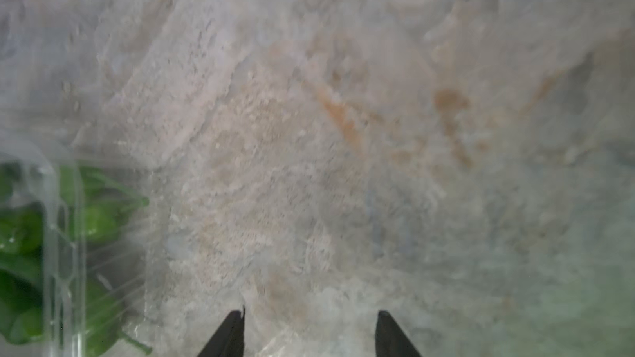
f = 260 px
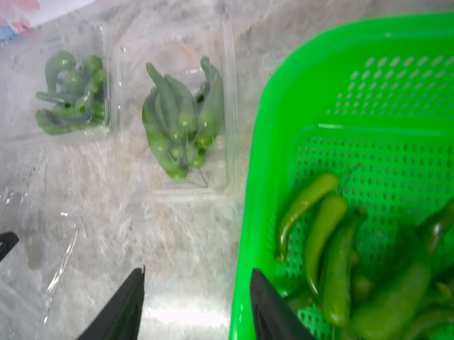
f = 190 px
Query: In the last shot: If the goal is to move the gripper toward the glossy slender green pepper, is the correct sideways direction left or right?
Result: Right
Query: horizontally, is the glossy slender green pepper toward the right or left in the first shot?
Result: Left
